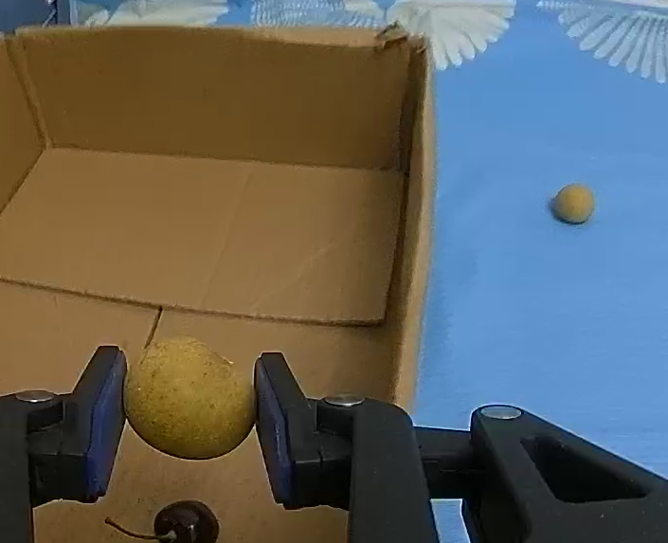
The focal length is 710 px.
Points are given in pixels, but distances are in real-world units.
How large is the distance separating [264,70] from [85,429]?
35.7 cm

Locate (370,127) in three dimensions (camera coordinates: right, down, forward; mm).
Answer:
(24, -90, 442)

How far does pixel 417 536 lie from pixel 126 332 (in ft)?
1.119

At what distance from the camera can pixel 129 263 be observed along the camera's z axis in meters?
0.418

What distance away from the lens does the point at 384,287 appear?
0.397m

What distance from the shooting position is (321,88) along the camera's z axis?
0.426m

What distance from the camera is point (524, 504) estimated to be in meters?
0.075

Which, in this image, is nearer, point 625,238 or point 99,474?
point 99,474

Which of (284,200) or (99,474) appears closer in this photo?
(99,474)

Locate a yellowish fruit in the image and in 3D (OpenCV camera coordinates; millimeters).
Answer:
(189, 399), at (-25, 23, 124)

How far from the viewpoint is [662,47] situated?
59.5cm

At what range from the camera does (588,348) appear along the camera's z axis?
396 millimetres

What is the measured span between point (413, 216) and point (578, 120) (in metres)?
0.273

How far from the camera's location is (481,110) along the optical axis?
55.0 cm

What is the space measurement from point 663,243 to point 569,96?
0.169 m

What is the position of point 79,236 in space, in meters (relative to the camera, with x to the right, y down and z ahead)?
(-0.162, -0.021, 0.432)

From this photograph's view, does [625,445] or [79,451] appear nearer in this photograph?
[79,451]

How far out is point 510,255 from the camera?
0.449 m
